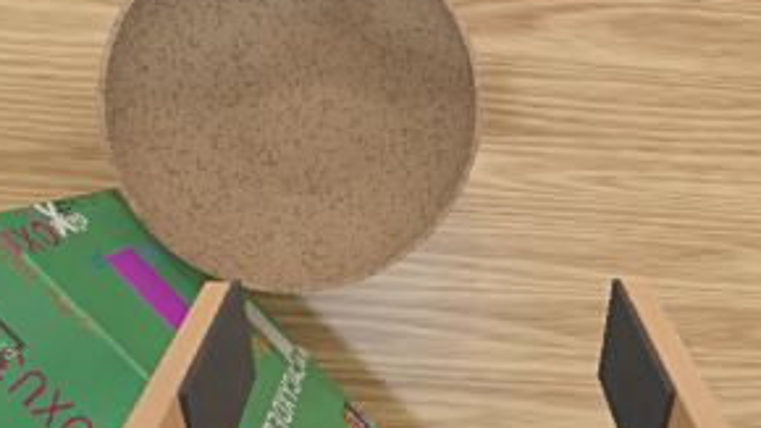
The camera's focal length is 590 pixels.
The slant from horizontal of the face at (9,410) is 0 degrees.
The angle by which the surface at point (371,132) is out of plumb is 90 degrees.
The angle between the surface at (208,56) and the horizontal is 34 degrees.
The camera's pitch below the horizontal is 82 degrees.
